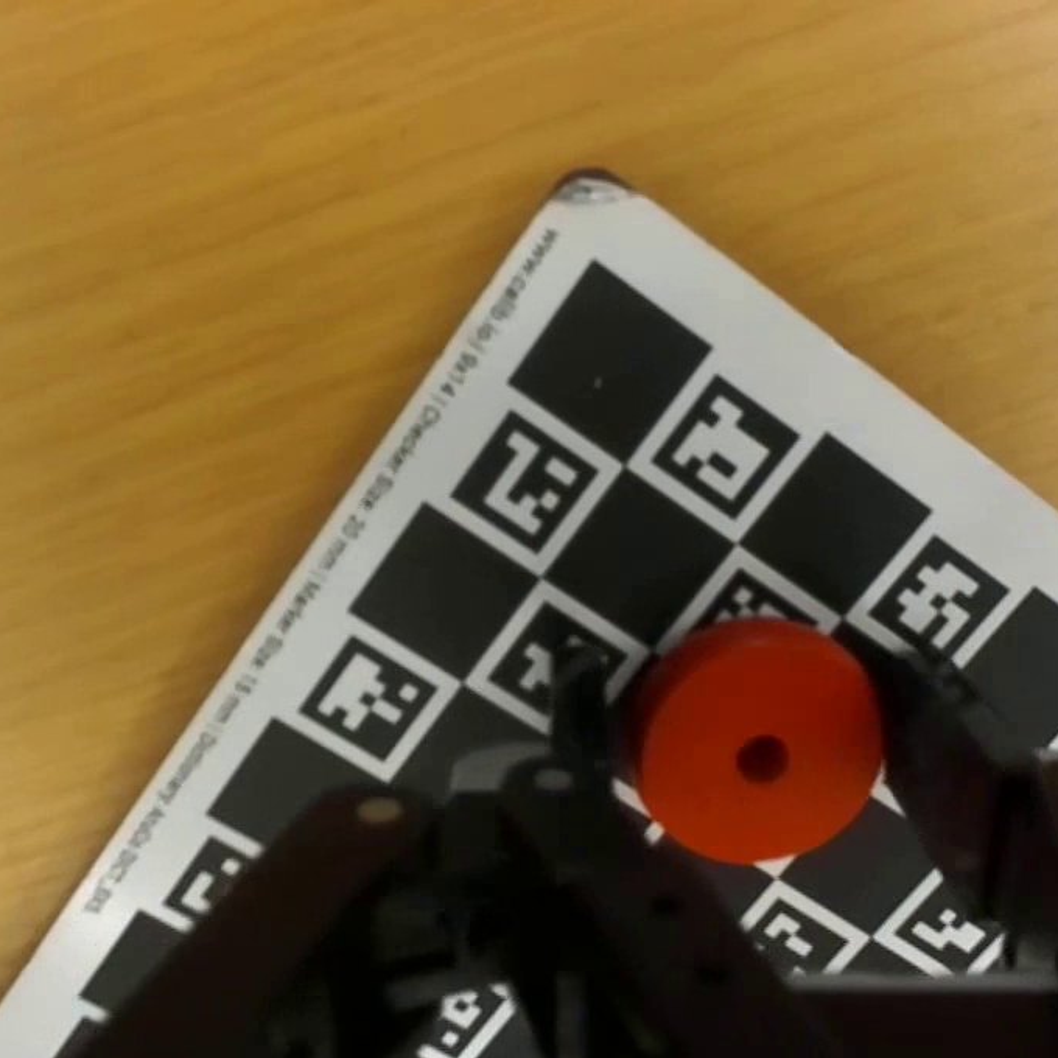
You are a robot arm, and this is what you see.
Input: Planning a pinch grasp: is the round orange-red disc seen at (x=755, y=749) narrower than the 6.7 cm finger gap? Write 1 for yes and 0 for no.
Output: 1
